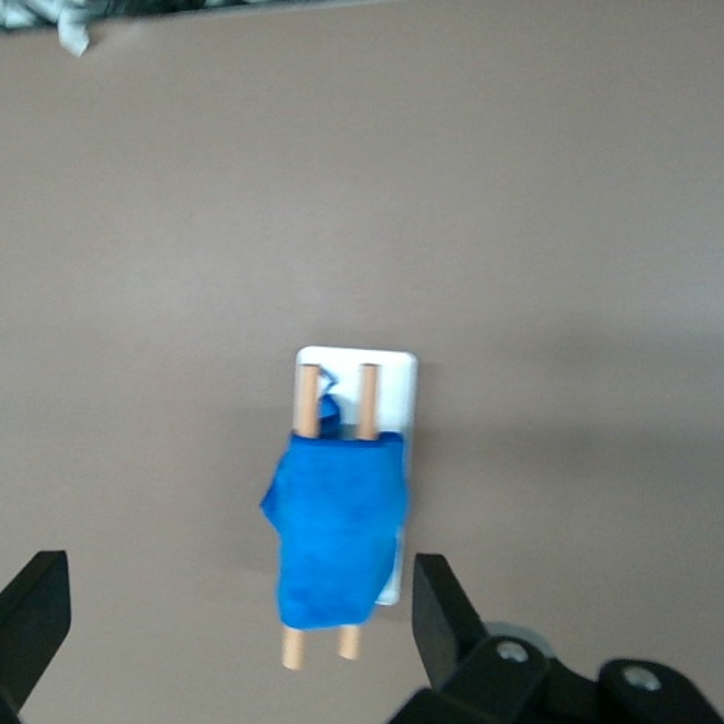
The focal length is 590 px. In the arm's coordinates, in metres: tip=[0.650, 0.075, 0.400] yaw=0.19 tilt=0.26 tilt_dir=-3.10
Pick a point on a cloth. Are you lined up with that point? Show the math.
Cloth: at (335, 504)
Where the gripper would land: (361, 429)
Gap right in the picture ≈ -0.017 m
Gap up in the picture ≈ -0.052 m
Picture right, in the arm's axes = (cos(yaw), sin(yaw)) = (cos(0.19), sin(0.19)) = (0.982, 0.189)
Picture up, in the arm's axes = (-sin(yaw), cos(yaw)) = (-0.189, 0.982)
Move = gap right × picture right + gap up × picture up = -0.017 × (0.982, 0.189) + (-0.052) × (-0.189, 0.982) = (-0.007, -0.054) m
Target = tip + move = (0.650, 0.075) + (-0.007, -0.054) = (0.643, 0.021) m
Length of the move = √((-0.007)² + (-0.054)²) = 0.054 m
Lined up (within 0.02 m)? 0.054 ≥ 0.02, so no
